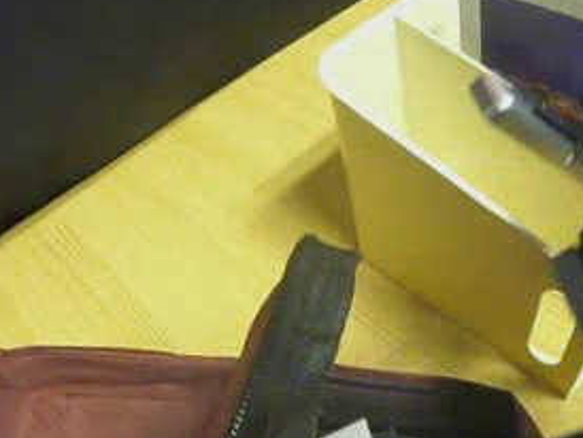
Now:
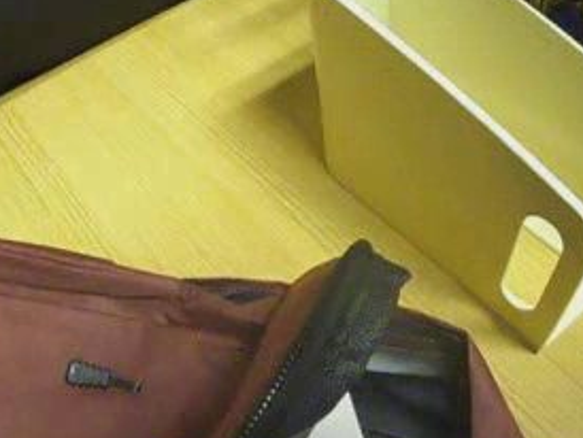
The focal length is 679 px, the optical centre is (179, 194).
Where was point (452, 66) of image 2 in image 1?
[464, 153]
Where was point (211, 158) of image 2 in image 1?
[251, 251]
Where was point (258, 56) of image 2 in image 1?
[285, 148]
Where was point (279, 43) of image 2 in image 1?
[304, 134]
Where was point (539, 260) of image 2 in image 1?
[560, 321]
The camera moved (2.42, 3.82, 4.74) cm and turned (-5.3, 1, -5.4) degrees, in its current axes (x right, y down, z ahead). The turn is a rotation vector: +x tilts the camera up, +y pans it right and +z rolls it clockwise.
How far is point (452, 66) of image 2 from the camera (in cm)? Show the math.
In image 1: (464, 153)
Lens distortion: too large to triangulate
Depth ≈ 41.7 cm
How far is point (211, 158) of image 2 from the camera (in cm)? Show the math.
In image 1: (251, 251)
Lens distortion: too large to triangulate
Depth ≈ 51.2 cm
